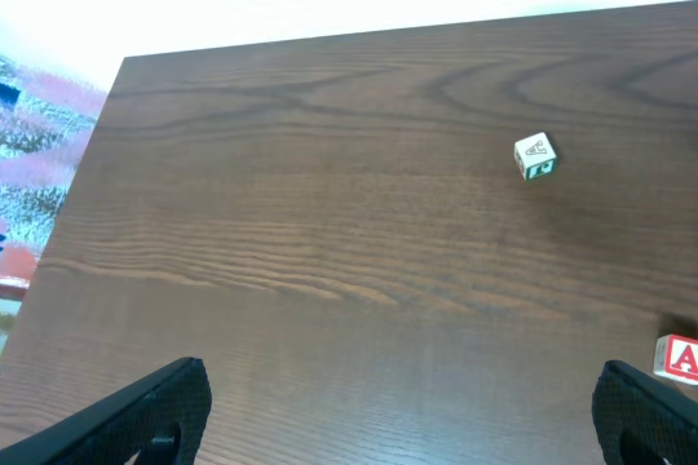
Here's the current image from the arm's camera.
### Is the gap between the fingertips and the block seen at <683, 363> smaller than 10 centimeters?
No

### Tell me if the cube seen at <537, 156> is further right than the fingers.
Yes

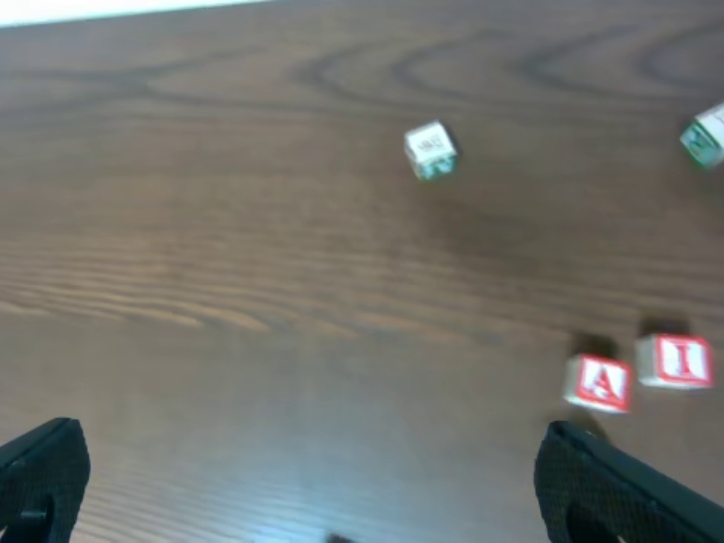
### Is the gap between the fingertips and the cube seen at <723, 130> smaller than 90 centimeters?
Yes

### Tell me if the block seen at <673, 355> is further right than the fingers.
Yes

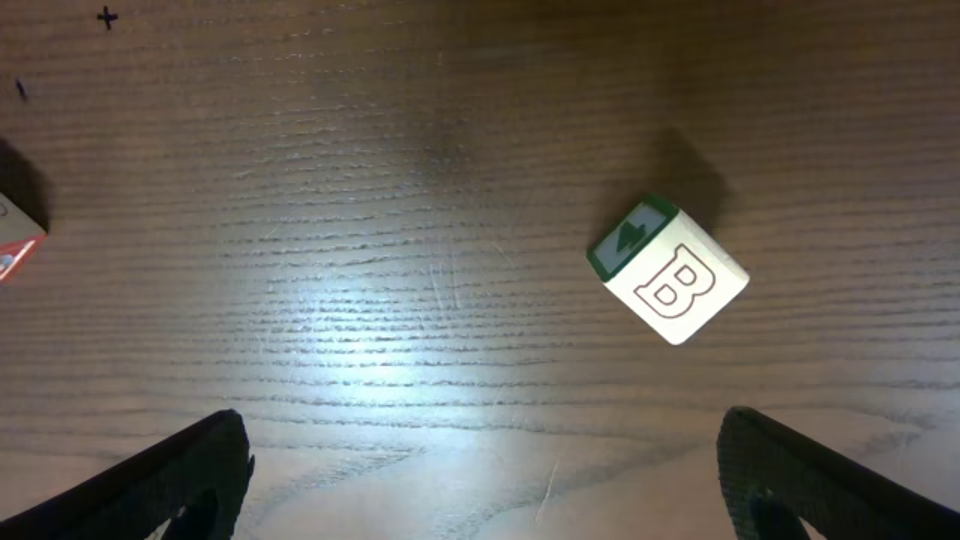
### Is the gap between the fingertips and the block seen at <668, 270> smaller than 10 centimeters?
Yes

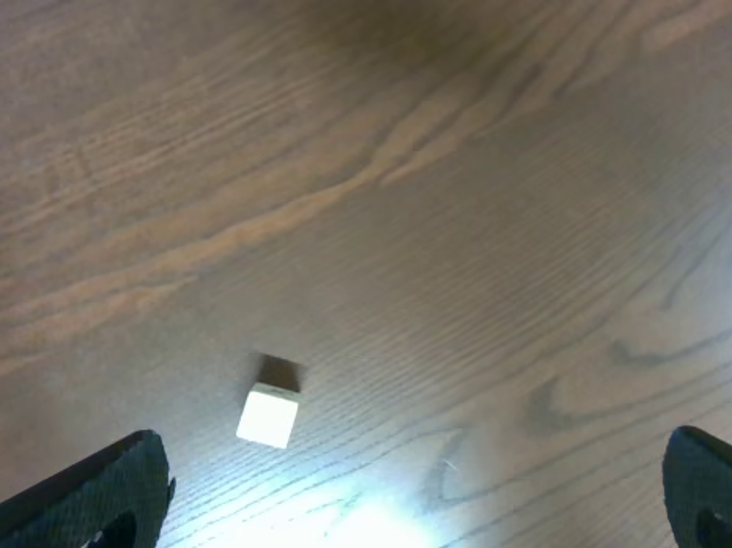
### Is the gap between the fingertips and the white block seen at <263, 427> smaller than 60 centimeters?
Yes

